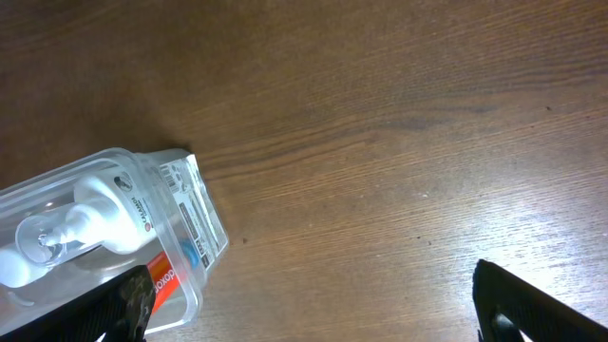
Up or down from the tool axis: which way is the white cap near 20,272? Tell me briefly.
The gripper should go down.
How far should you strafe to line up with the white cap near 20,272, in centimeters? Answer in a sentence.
The sideways correction needed to align the end effector with the white cap near 20,272 is 18.6 cm left.
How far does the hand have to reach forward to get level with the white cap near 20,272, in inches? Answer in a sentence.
Depth-wise, along the approach, the white cap near 20,272 lies in front of the fingers by 3.2 in.
